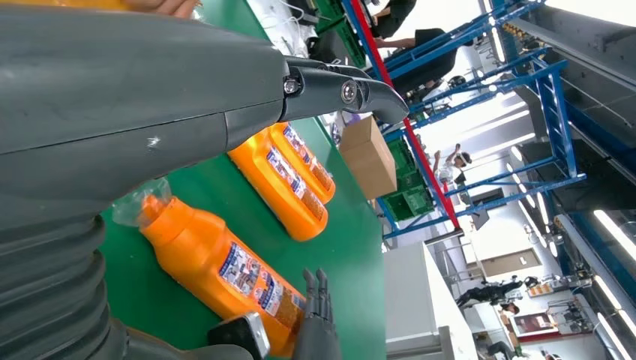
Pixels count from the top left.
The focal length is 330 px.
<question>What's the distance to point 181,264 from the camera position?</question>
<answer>33.6 centimeters</answer>
